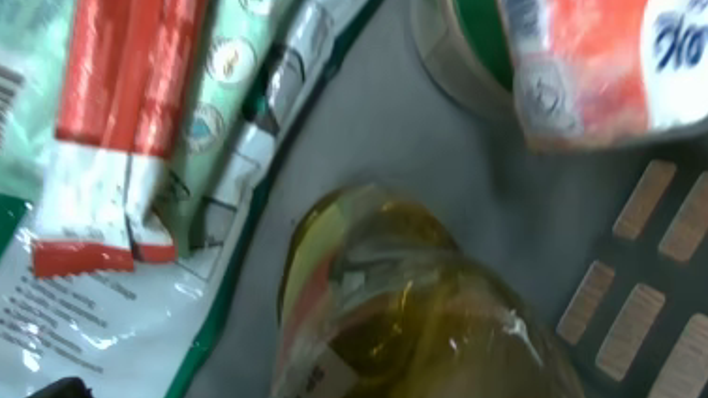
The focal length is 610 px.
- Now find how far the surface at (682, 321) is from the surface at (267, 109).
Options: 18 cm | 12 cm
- 12 cm
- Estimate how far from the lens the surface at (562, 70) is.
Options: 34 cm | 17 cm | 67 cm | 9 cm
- 9 cm
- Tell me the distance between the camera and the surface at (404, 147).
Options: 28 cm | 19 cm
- 19 cm
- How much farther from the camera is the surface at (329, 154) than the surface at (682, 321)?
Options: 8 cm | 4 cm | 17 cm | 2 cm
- 4 cm
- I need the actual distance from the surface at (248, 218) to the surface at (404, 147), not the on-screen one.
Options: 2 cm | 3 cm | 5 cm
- 5 cm
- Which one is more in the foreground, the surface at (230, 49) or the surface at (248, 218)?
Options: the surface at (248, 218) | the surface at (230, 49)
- the surface at (230, 49)
